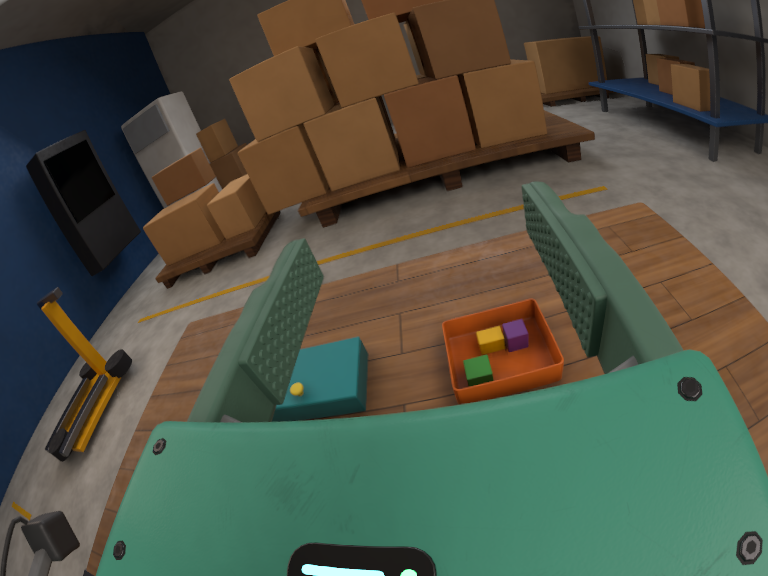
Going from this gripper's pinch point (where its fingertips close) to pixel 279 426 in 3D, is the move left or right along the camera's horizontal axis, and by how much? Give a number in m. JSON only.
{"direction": "left", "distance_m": 0.031}

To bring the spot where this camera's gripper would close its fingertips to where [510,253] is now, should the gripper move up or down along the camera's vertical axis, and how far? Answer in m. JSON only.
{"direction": "up", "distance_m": 0.060}

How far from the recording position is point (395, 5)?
7.896 feet

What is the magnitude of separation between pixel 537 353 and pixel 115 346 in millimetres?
4066

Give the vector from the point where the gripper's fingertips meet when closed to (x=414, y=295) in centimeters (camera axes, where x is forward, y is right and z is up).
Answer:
(65.8, 5.7, -4.1)

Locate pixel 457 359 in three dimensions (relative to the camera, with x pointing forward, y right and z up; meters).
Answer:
(0.613, 0.133, -0.129)

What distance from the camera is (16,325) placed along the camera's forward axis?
7.770 ft

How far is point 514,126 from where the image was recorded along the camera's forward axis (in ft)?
9.152

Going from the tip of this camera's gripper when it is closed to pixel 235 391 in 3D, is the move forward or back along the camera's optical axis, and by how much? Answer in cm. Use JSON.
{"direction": "back", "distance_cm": 5.5}

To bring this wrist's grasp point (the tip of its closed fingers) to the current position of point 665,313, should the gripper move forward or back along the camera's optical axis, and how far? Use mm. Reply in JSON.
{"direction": "forward", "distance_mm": 366}

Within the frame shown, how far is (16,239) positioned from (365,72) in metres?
4.439

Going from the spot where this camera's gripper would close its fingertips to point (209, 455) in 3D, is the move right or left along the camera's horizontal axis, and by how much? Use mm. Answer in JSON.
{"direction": "left", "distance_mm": 44}

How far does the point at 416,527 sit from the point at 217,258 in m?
3.796

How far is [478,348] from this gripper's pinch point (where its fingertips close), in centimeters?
51.7

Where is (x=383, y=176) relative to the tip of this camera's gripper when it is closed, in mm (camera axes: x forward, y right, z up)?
(2957, -18, 1001)

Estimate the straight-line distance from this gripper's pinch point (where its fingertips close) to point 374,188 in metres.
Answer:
2.999

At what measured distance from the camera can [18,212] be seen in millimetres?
2526

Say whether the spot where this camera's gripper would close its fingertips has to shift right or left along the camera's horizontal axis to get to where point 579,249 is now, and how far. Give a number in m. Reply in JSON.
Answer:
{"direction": "right", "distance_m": 0.040}

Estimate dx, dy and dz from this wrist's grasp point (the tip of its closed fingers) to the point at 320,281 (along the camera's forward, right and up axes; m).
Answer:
(0.008, -0.041, -0.021)

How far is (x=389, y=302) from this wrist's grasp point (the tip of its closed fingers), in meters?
0.669
